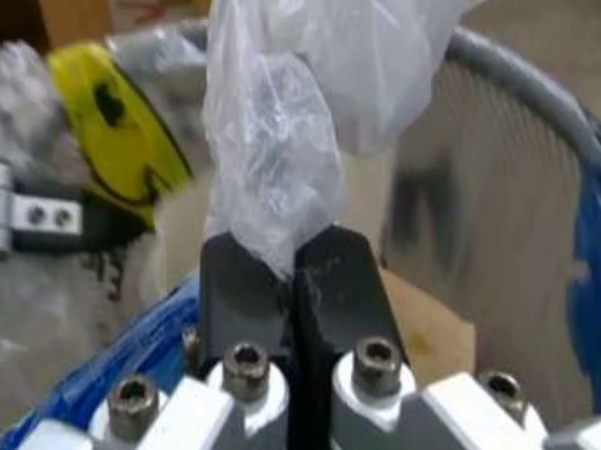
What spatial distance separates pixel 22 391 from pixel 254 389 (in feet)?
0.482

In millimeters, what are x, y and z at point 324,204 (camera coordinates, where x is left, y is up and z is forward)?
(-4, 3, 113)

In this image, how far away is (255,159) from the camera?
10.8cm

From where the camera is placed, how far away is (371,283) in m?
0.107

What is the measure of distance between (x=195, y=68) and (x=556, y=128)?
0.414ft

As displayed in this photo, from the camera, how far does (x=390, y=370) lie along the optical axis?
9.0 cm

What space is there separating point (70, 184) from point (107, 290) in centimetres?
3.8

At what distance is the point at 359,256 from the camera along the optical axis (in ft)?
0.367

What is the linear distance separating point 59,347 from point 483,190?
0.528ft

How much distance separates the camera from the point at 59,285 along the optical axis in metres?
0.213

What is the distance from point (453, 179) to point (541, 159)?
3.5cm

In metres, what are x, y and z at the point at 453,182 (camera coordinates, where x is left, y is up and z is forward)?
(-0.052, 0.011, 0.206)

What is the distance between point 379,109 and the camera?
0.112 meters

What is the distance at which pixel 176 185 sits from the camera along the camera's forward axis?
0.767 ft

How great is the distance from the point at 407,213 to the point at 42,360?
146 millimetres

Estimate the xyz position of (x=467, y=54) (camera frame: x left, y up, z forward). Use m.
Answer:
(-0.052, 0.041, 0.189)

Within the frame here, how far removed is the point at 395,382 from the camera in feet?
0.297

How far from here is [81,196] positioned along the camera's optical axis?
22.4 cm
